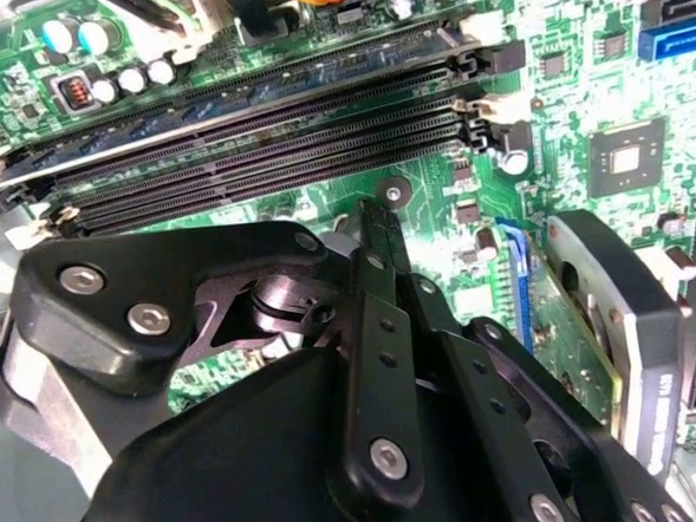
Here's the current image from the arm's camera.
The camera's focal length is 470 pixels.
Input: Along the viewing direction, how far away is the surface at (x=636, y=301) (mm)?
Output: 98 mm.
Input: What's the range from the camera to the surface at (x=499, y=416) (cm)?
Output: 8.2 cm.
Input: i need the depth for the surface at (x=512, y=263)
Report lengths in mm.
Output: 163 mm.
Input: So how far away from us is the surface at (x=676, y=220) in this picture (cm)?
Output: 15.3 cm.
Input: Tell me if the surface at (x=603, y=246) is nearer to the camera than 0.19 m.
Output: Yes.
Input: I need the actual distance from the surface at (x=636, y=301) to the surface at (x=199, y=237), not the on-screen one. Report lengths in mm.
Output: 91 mm.
